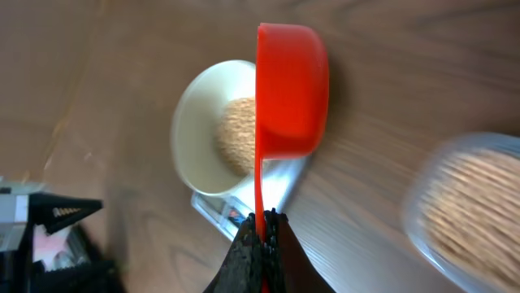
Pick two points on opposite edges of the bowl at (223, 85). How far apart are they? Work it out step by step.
True size ≈ 16.4 cm
Edges: (210, 195), (214, 65)
Apparent size = sqrt((214 - 210)^2 + (195 - 65)^2) = 130 px
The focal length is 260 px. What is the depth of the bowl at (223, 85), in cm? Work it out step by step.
Depth = focal length * true size / apparent size = 260 * 16.4 / 130 = 32.8 cm
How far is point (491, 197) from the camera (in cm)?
20.3
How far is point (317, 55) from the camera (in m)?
0.104
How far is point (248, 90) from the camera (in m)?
0.359
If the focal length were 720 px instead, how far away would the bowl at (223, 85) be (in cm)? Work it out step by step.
Depth = focal length * true size / apparent size = 720 * 16.4 / 130 = 90.8 cm
